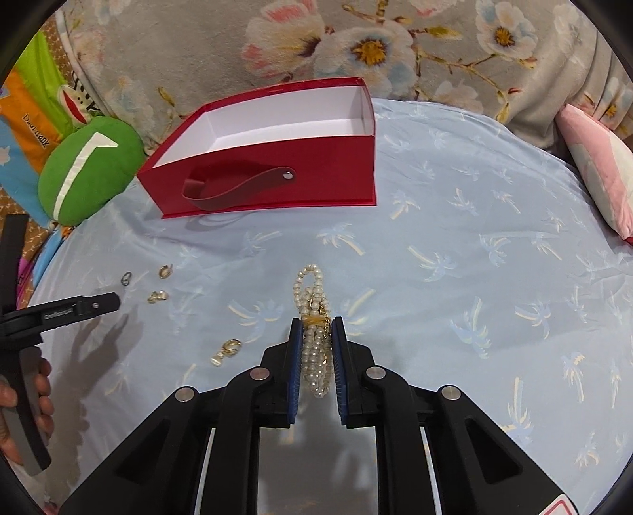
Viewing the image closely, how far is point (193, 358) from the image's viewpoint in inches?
7.00

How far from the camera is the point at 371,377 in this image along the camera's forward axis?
0.070 m

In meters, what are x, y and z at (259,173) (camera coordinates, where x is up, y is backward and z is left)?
(0.096, -0.264, 0.064)

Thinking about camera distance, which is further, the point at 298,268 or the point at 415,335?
the point at 298,268

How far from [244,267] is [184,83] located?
501 mm

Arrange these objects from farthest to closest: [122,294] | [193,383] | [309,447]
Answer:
1. [122,294]
2. [193,383]
3. [309,447]

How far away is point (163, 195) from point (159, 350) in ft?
0.737

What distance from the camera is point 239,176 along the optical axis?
0.883 feet

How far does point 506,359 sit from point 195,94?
27.61 inches

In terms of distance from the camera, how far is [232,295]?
21.9 cm

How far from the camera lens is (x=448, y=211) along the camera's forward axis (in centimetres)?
26.5

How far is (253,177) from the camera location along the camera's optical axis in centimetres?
25.4

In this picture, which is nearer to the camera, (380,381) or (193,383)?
(380,381)

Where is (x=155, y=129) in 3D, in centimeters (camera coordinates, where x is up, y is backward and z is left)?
(35.4, -49.9, 43.8)

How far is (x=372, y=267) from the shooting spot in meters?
0.223

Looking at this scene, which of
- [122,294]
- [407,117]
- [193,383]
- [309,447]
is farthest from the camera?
[407,117]

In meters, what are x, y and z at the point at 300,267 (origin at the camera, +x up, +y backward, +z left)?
(-0.010, -0.232, 0.015)

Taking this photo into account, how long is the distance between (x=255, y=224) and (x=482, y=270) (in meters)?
0.255

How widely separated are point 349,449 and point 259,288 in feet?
0.512

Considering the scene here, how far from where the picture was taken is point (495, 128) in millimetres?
355

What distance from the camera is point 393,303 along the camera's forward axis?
0.638 feet

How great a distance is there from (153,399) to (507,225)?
42.6 cm

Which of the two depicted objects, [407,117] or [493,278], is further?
[407,117]
